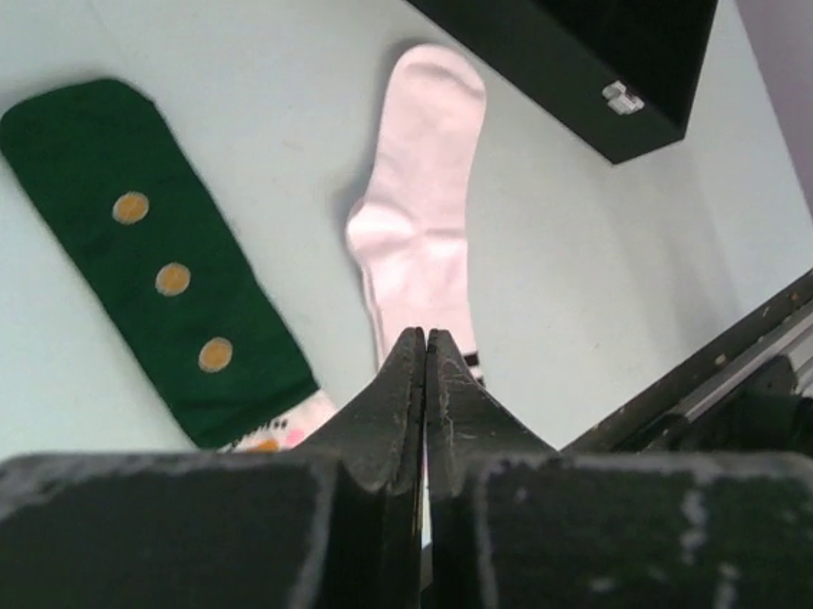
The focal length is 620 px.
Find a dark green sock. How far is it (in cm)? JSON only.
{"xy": [119, 197], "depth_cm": 33.5}
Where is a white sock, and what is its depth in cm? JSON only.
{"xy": [406, 240], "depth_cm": 42.1}
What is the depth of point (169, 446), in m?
0.34
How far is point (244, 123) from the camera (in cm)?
38.6
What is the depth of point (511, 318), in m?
0.47
